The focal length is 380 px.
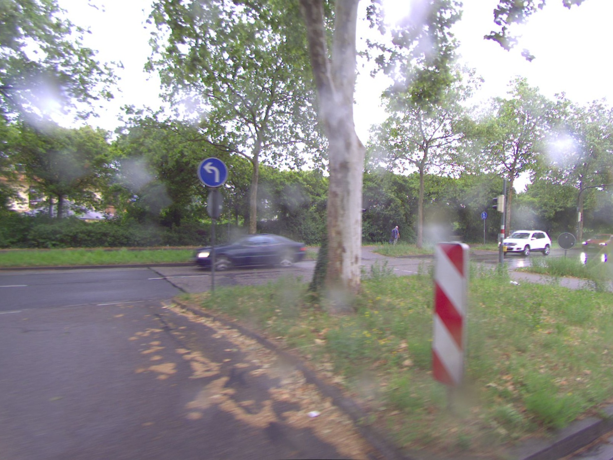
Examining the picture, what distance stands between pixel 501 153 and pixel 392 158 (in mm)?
9322

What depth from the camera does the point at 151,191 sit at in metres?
21.5

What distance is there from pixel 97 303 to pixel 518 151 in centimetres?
3107

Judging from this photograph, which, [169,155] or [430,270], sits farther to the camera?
[169,155]

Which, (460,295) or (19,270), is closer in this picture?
(460,295)

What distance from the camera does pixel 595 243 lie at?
30.9 meters

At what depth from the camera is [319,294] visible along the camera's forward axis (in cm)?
615

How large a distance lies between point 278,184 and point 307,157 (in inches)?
116

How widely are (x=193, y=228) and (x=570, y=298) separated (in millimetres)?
23204

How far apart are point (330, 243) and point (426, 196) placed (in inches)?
1141

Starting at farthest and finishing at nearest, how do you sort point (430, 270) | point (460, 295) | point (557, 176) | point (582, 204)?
point (582, 204) > point (557, 176) > point (460, 295) > point (430, 270)

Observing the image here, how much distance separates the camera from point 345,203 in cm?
622

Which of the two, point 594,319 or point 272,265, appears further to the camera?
point 272,265

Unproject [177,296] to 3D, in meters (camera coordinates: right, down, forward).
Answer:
(-2.80, 1.40, 8.31)

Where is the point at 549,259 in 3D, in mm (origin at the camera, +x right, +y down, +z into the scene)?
(9646, 1112, 14567)

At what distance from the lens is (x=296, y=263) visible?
1587cm

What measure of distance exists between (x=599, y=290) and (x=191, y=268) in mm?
12301

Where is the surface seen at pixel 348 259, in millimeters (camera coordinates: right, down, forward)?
(705, 478, 6276)

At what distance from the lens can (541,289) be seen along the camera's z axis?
27.1 ft

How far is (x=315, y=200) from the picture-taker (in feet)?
99.8

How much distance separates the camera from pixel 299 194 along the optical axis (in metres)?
27.0

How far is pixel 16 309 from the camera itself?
289 inches

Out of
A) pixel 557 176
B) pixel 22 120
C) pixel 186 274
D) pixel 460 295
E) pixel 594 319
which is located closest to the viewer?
pixel 594 319
